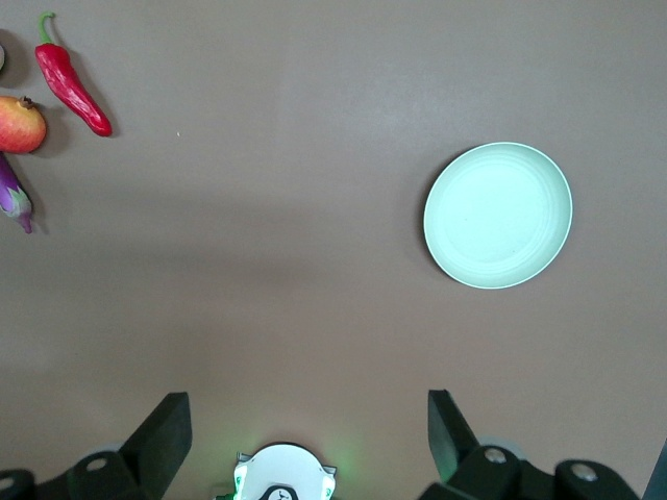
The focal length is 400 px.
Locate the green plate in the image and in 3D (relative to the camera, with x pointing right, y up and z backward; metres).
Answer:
(498, 215), at (0.255, 0.057, -0.630)

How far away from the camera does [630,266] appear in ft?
2.132

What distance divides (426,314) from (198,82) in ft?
1.660

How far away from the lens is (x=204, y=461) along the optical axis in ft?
2.462

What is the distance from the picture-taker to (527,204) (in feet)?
2.052

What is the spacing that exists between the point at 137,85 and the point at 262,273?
0.336 meters

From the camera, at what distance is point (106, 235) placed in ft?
2.114

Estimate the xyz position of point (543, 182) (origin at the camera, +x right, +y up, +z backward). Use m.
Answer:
(0.319, 0.106, -0.615)

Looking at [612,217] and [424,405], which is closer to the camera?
[612,217]

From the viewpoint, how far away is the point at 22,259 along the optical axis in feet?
2.147

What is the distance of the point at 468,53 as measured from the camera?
1.886 ft

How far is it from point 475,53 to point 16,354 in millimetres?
898

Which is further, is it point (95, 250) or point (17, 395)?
point (17, 395)

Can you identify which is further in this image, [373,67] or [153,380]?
[153,380]

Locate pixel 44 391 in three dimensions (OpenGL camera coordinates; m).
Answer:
(-0.522, -0.250, -0.714)

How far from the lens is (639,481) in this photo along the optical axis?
754 millimetres

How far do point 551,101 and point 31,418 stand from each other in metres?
1.028

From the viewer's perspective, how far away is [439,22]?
56.5 cm
